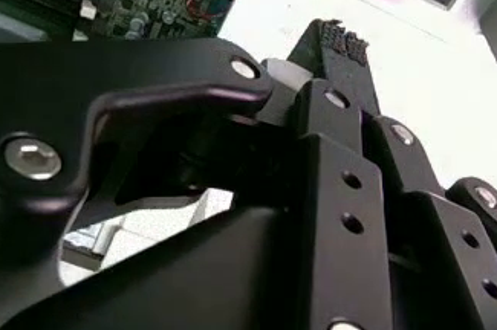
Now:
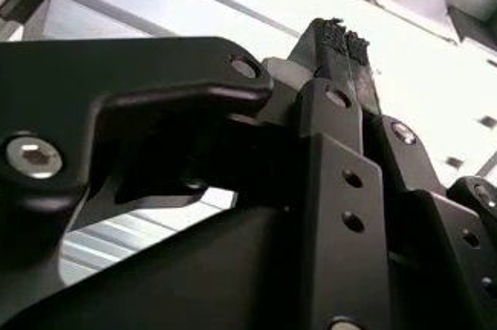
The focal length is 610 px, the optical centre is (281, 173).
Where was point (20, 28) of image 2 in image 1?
hidden
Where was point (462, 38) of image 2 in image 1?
out of view
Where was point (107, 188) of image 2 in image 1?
on the gripper
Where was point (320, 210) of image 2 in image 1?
on the gripper
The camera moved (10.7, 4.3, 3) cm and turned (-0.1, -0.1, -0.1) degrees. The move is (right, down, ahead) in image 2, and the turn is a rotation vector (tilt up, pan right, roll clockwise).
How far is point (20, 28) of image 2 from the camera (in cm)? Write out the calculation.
In image 1: hidden, so can't triangulate
Depth: about 31.9 cm
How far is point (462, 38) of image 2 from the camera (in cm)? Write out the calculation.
In image 1: out of view, so can't triangulate
Depth: about 32.8 cm
